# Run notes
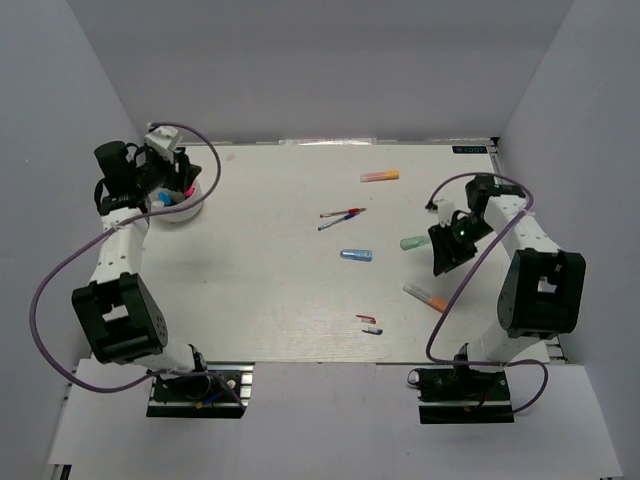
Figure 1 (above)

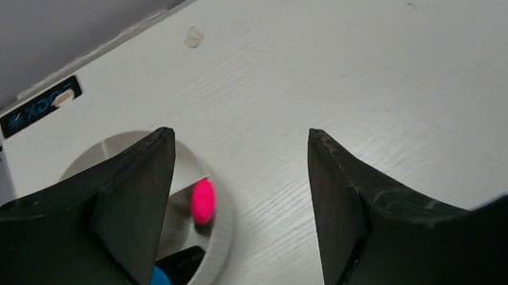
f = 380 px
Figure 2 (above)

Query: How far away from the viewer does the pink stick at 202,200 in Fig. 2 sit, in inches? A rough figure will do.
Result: approximately 11 inches
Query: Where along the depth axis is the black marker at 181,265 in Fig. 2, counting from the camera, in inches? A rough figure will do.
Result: approximately 11 inches
